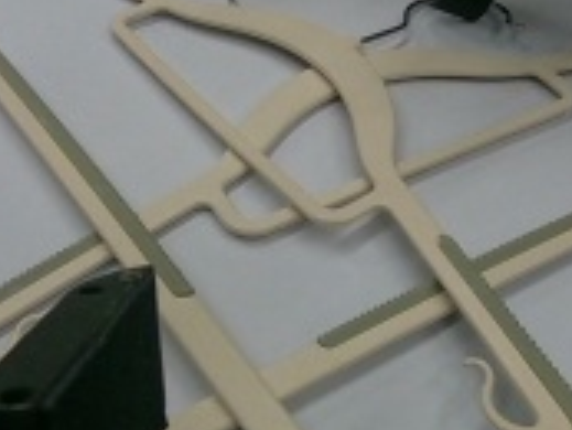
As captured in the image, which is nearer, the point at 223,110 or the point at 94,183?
the point at 94,183

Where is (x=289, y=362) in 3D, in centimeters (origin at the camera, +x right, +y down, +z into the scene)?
(0.1, 4.1, 19.9)

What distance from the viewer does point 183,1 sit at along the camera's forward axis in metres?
0.33

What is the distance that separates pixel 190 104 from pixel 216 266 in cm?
8.1

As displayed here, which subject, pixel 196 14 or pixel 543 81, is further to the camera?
pixel 196 14

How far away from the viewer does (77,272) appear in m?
0.22

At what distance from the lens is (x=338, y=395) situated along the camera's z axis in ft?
0.64

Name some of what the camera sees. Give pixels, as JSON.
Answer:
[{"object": "crossed hangers", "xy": [302, 196]}]

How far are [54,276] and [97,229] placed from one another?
0.02 m

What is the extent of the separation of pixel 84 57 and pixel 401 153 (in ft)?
0.44

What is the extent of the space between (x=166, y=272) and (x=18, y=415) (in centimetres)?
15.5

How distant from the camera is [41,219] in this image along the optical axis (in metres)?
0.24

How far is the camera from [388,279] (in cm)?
22.2

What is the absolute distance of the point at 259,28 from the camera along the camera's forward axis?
0.32 m

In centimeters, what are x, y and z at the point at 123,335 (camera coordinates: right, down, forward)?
(-1.9, 1.5, 8.7)

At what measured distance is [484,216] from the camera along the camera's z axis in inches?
9.52

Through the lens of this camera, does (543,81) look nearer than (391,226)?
No

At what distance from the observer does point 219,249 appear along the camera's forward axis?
230 millimetres
